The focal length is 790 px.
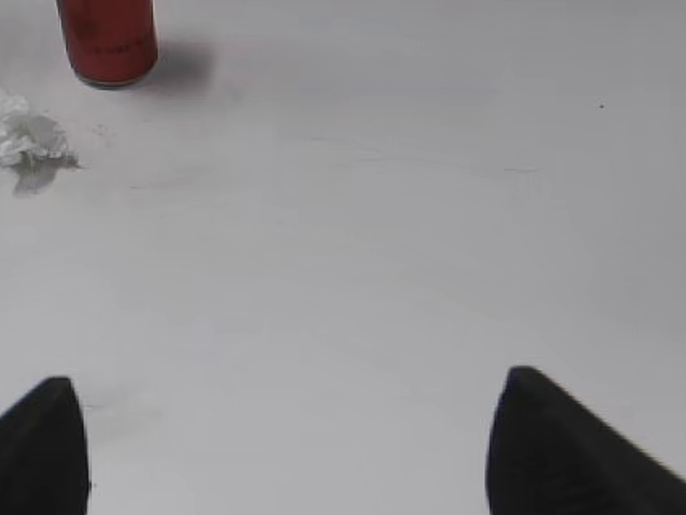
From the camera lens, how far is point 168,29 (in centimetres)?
53.0

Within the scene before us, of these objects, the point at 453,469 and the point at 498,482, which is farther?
the point at 453,469

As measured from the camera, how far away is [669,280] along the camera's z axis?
42.2 centimetres

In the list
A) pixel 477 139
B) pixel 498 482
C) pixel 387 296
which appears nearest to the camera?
pixel 498 482

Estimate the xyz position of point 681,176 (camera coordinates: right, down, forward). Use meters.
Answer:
(0.196, -0.047, 0.474)

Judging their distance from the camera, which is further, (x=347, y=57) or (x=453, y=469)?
(x=347, y=57)

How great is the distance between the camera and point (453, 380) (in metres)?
0.372

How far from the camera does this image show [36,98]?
1.561 feet

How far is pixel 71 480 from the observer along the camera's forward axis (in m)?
0.110

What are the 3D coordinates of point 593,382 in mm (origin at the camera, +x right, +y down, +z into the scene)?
(117, 59, 378)

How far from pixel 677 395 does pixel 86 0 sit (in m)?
0.370

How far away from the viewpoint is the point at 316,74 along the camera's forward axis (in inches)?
20.13

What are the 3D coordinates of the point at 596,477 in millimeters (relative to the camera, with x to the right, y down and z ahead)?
(28, 24, 90)

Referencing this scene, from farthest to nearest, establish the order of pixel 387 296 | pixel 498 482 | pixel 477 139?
pixel 477 139
pixel 387 296
pixel 498 482

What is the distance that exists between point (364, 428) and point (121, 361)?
0.117 metres

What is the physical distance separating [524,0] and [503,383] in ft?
1.063

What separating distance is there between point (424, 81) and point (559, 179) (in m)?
0.111

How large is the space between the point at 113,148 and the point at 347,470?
0.771 feet

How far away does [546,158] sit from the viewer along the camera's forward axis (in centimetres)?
47.6

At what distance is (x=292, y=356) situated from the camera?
0.374 metres

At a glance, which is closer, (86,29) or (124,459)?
(124,459)

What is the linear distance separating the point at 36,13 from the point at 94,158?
0.150 meters

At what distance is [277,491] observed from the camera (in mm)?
330
